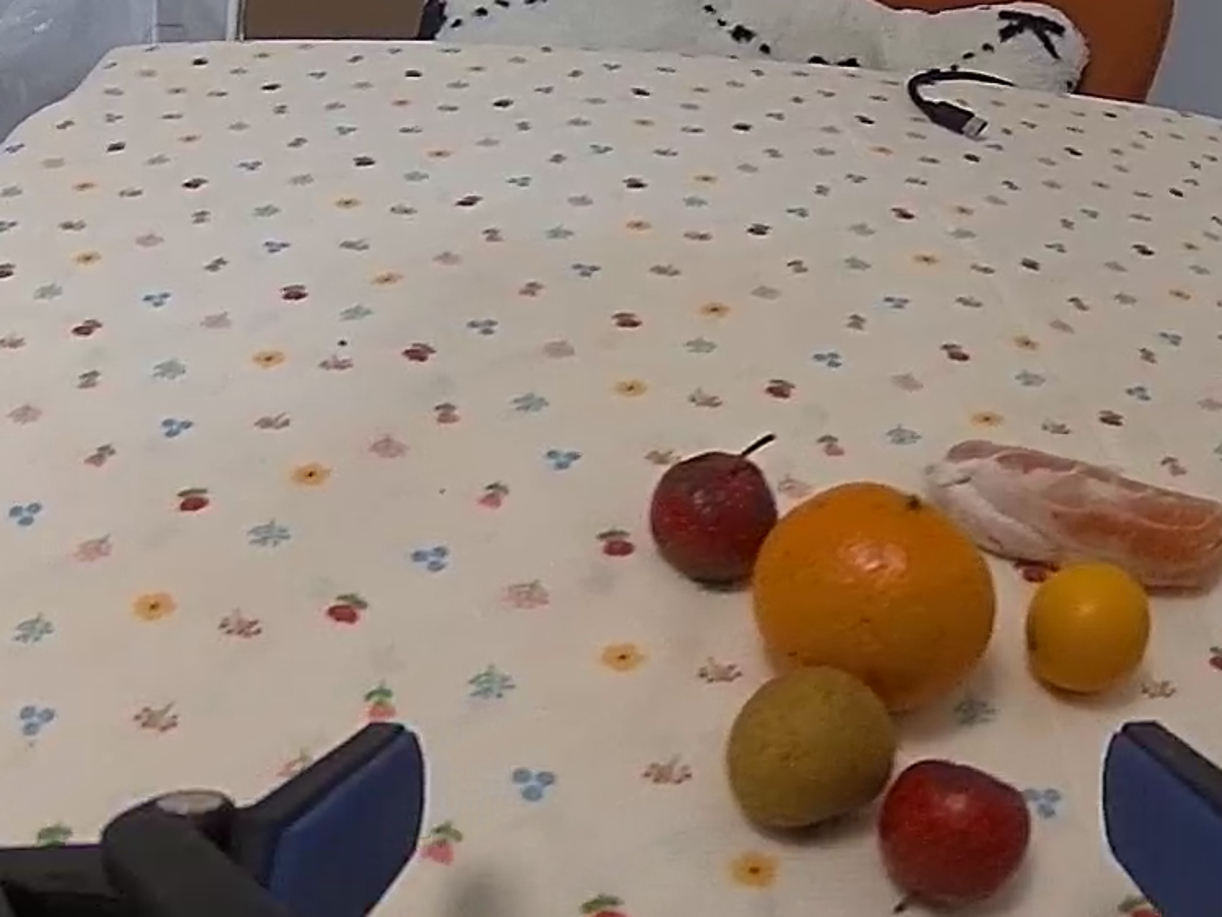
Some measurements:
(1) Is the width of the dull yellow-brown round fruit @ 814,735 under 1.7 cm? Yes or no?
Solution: No
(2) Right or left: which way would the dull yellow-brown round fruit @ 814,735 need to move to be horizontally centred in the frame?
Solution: Left
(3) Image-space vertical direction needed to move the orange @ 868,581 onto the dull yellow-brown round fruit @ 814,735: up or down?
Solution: Down
